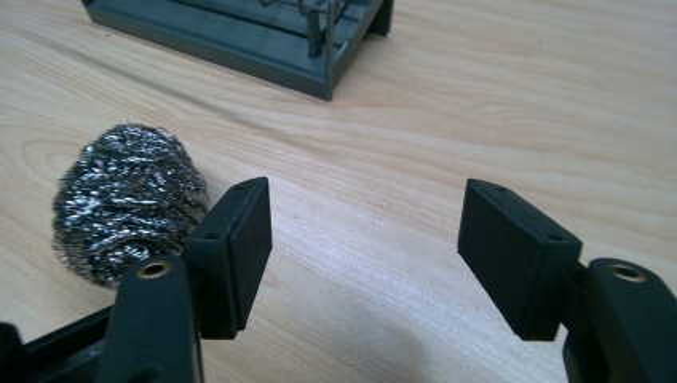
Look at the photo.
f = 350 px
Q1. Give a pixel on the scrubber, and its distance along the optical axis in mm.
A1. x=123, y=198, 109 mm

